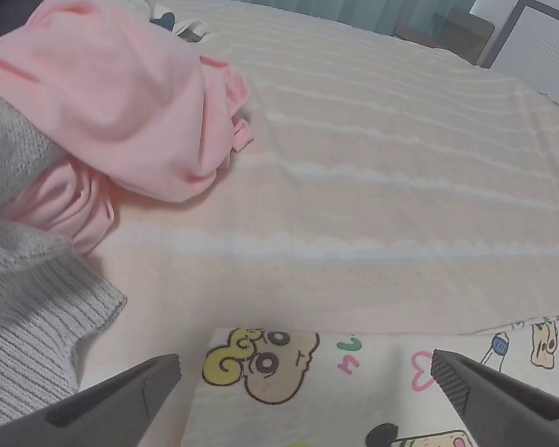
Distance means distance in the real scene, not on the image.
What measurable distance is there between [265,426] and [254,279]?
2.81 inches

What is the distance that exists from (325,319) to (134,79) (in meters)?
0.155

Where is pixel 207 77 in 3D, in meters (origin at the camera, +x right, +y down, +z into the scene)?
(-0.051, -0.101, 0.173)

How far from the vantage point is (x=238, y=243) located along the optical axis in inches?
6.07

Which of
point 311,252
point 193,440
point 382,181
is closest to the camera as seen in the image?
point 193,440

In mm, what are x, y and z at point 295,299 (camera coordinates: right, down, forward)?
(8, 40, 138)

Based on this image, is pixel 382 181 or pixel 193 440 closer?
pixel 193 440

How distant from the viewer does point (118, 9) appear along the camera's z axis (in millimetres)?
115

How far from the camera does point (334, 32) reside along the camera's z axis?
25.54 inches

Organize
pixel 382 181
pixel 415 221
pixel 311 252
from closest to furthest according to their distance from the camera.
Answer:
pixel 311 252 < pixel 415 221 < pixel 382 181

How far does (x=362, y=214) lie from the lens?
0.622ft

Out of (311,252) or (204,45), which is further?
(204,45)

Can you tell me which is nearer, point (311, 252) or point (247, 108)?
point (311, 252)

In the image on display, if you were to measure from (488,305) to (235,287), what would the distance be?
0.570 ft

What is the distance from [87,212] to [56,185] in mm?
22

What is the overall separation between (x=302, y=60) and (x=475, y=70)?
0.665 m

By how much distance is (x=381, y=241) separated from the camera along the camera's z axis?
176 millimetres

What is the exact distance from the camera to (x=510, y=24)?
2.578 feet

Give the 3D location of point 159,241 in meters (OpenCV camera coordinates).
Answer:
(-0.067, 0.010, 0.145)

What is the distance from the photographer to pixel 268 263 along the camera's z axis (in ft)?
0.489

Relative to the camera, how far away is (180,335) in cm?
11.6

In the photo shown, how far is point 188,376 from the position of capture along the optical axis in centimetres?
10.5

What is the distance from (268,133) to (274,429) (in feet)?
0.692
